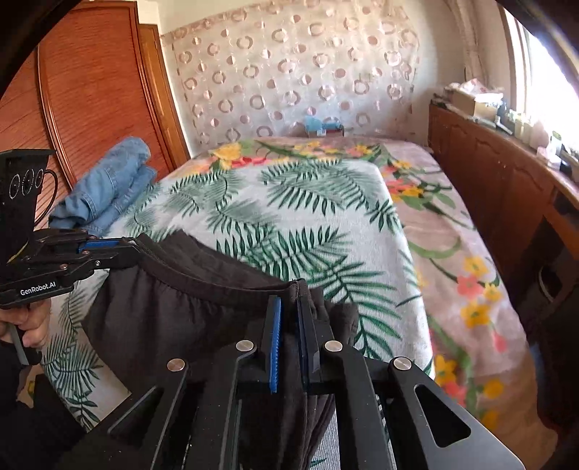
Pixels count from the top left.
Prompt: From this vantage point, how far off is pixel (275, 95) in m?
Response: Around 1.65 metres.

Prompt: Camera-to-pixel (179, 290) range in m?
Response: Around 0.17 metres.

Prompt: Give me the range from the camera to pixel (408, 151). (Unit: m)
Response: Around 1.04 metres.

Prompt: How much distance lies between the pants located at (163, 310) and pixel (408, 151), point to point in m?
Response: Around 1.32 metres.

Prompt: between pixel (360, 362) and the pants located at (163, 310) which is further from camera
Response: The pants located at (163, 310).

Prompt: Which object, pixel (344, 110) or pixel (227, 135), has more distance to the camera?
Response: Pixel (227, 135).

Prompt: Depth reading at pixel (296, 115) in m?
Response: Around 1.75 metres.

